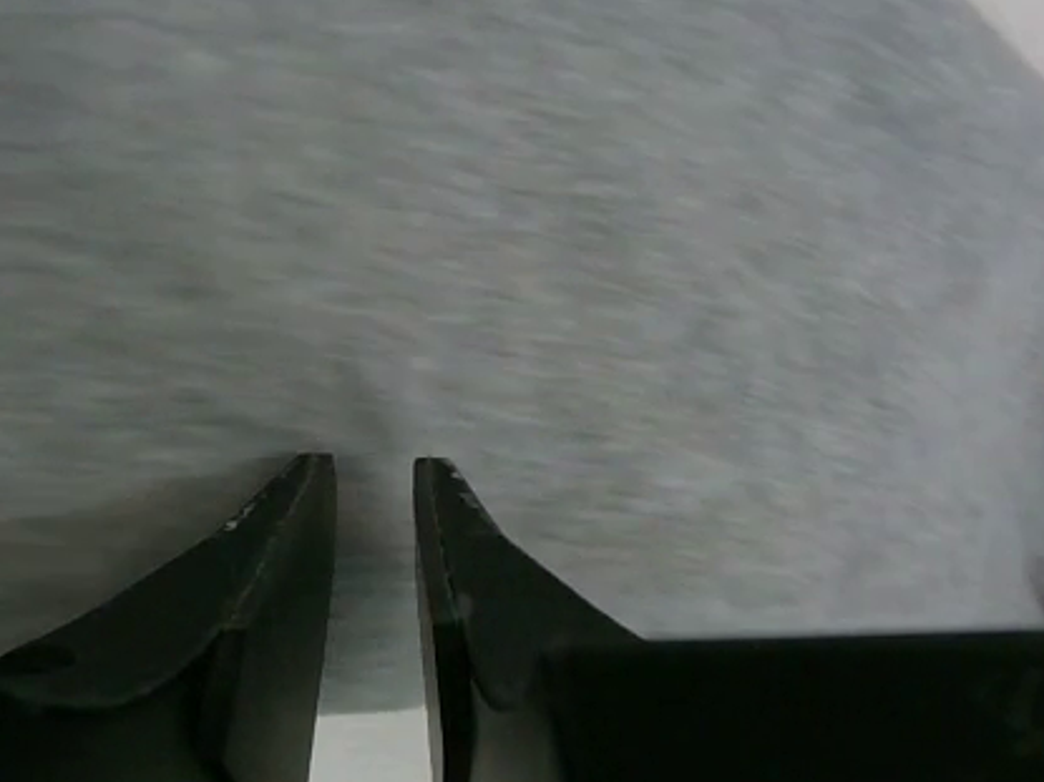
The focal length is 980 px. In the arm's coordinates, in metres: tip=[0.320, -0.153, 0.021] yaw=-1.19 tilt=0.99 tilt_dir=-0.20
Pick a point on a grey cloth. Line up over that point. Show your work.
Grey cloth: at (142, 129)
Spot straight below the gripper: (324, 469)
Offset right in the picture ~ -0.030 m
Offset up in the picture ~ 0.052 m
Picture right, in the arm's axes = (cos(yaw), sin(yaw)) = (cos(-1.19), sin(-1.19)) = (0.372, -0.928)
Picture up, in the arm's axes = (-sin(yaw), cos(yaw)) = (0.928, 0.372)
Move = offset right * picture right + offset up * picture up = -0.030 * (0.372, -0.928) + 0.052 * (0.928, 0.372) = (0.037, 0.047) m
New position = tip + move = (0.320, -0.153) + (0.037, 0.047) = (0.357, -0.106) m
Distance to move = sqrt(0.037**2 + 0.047**2) = 0.060 m
Lined up before moving (within 0.02 m)? 0.060 >= 0.02, so no
